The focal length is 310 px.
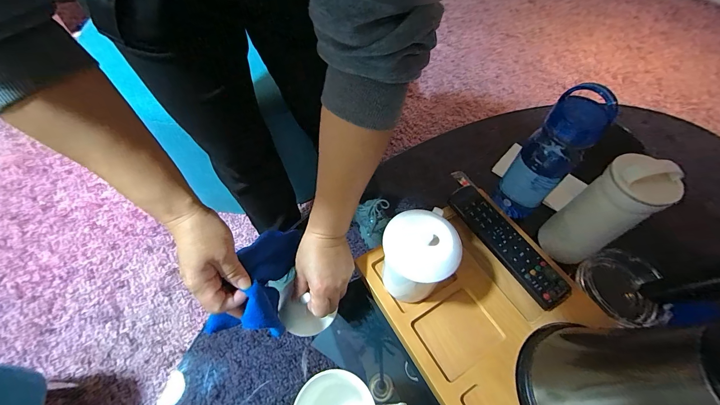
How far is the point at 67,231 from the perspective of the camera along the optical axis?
0.93 meters

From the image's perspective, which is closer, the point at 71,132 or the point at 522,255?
the point at 71,132

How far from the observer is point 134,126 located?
0.28 metres

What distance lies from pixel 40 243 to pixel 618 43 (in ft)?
8.77

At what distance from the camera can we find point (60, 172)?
1.05 m

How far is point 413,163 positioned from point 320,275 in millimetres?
861

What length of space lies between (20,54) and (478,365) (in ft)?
1.68

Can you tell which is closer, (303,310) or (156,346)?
(303,310)

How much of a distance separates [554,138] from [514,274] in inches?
7.15

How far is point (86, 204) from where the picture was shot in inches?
38.50

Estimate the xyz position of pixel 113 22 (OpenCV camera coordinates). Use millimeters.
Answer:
(-299, -218, 369)

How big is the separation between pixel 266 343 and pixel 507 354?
61.0 cm

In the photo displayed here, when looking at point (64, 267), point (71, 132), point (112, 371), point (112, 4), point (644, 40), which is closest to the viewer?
point (71, 132)

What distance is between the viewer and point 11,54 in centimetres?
21.9

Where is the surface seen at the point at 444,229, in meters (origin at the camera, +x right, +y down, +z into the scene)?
(0.089, 0.029, 0.324)

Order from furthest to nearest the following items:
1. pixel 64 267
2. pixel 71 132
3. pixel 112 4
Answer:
pixel 64 267, pixel 112 4, pixel 71 132

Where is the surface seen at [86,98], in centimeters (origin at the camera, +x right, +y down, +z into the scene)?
(-22.6, -8.6, 25.2)

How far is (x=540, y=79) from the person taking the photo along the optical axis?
134.5 centimetres

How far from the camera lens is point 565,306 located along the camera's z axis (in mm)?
438

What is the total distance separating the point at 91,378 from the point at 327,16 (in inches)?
38.17

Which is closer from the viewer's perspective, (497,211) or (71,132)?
(71,132)

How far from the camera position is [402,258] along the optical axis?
32.0 cm

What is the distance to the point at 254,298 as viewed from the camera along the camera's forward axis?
313mm
